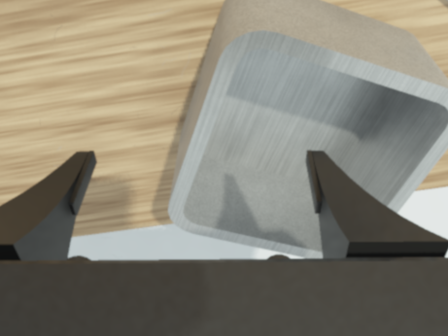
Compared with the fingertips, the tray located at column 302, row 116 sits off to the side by 4 cm right.
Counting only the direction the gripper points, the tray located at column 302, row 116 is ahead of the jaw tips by 8 cm.
